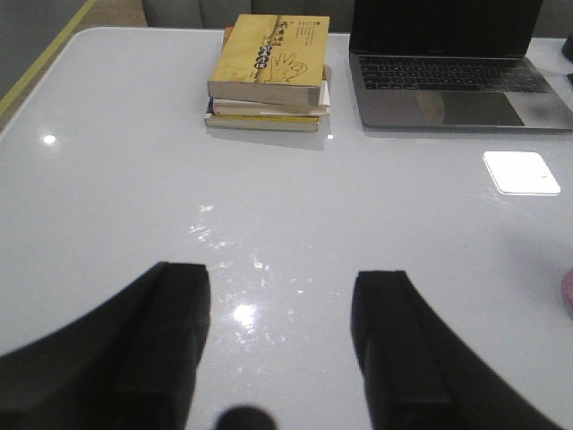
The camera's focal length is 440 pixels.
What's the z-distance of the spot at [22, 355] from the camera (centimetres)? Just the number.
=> 7.1
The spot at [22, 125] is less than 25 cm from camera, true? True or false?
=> false
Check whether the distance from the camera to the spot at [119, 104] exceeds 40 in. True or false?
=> false
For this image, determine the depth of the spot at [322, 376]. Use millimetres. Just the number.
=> 358
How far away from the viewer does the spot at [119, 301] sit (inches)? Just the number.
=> 3.6
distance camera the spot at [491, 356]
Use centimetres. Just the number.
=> 37.5
